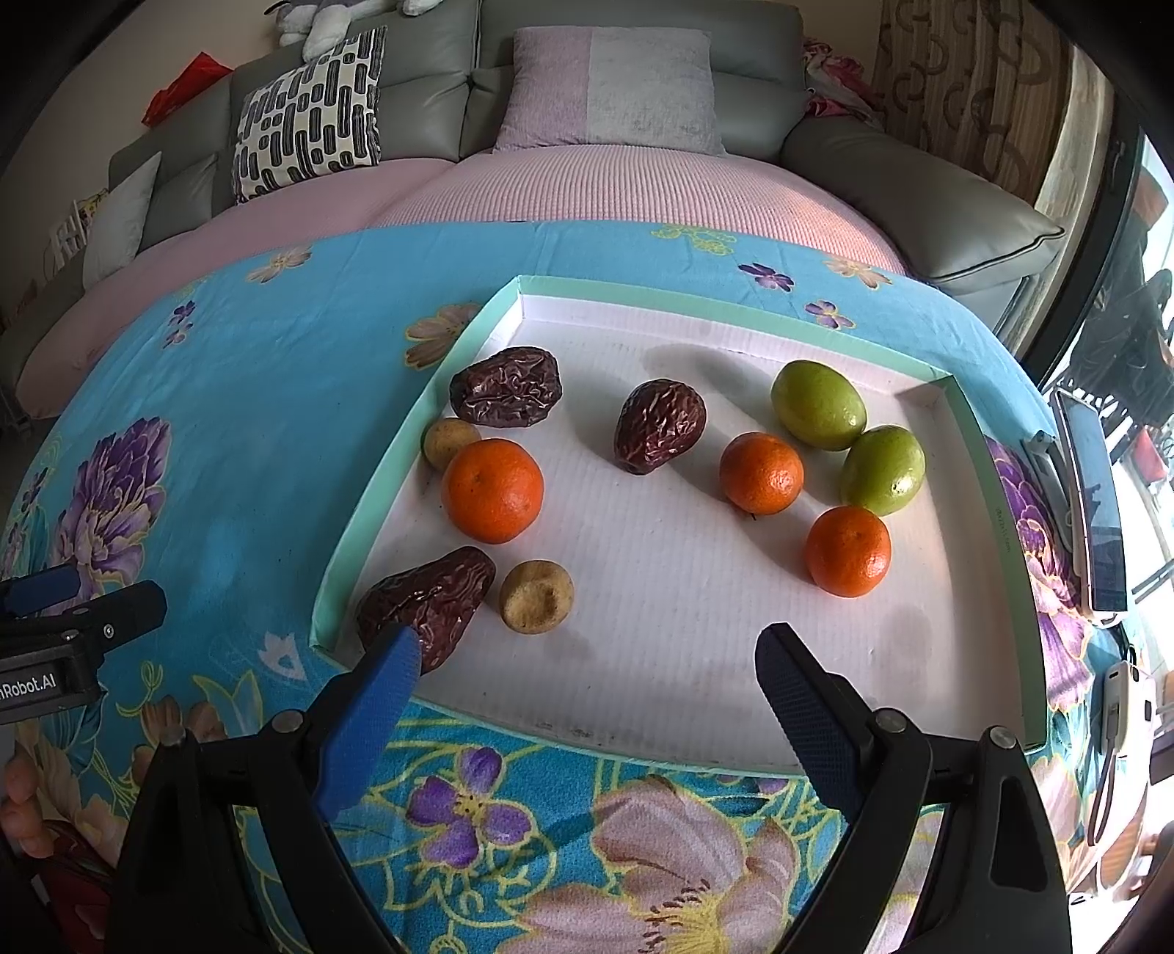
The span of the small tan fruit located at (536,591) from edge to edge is 24 millimetres.
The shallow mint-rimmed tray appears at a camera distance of 149 millimetres.
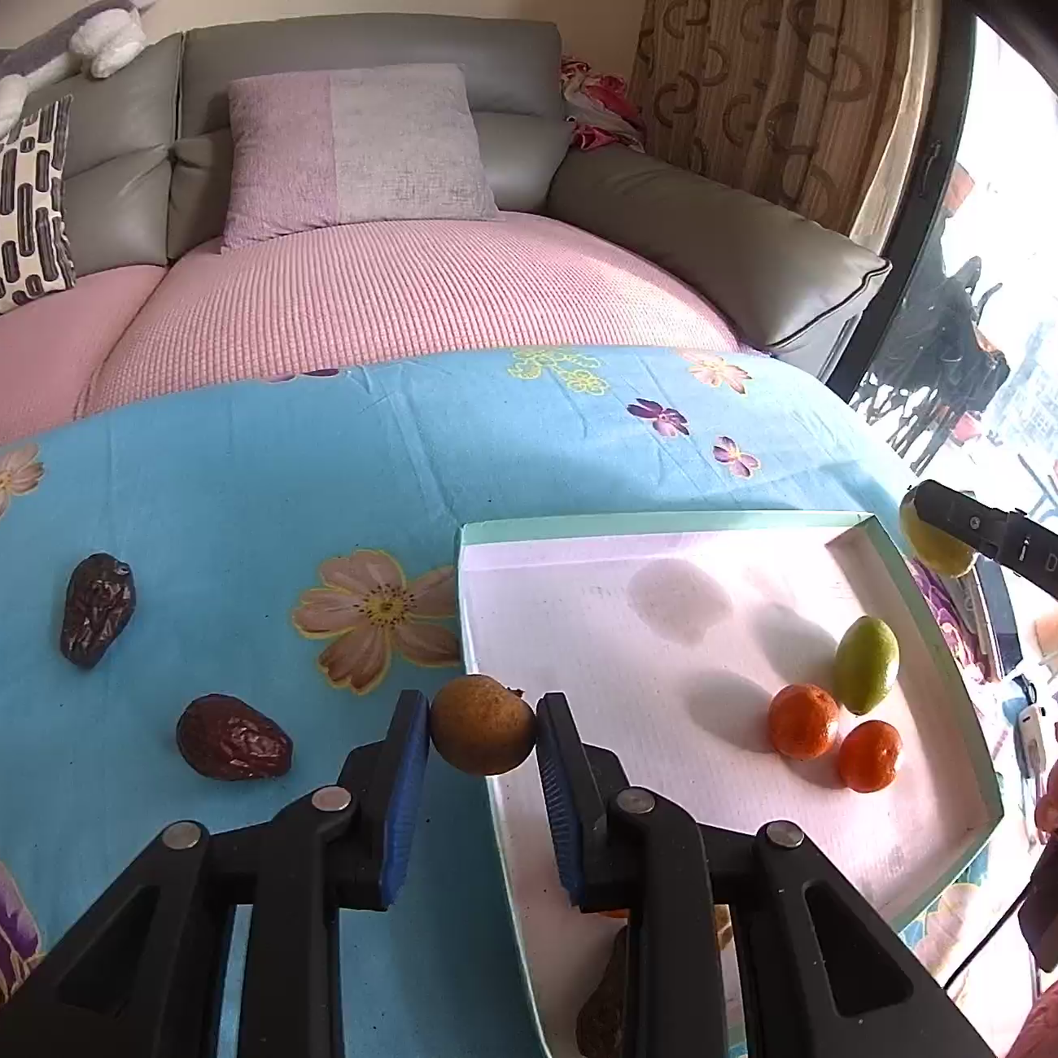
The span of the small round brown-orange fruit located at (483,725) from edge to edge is 25 millimetres.
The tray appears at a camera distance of 229 millimetres.
